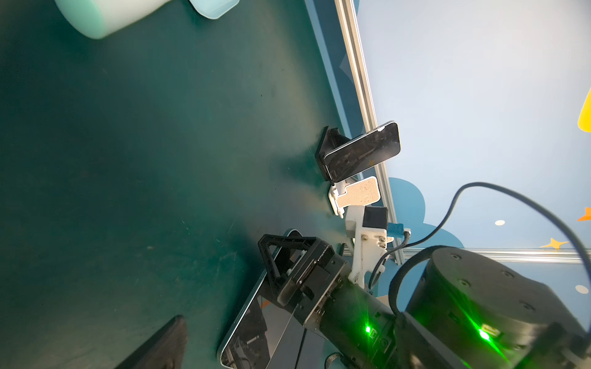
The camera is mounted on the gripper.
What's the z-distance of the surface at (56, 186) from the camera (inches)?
about 4.5 inches
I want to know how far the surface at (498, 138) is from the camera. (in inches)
about 21.1 inches
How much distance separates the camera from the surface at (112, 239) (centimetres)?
about 13.3 centimetres
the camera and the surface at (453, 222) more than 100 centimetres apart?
no
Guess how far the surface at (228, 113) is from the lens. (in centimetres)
about 22.4 centimetres
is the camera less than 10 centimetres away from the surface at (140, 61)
no
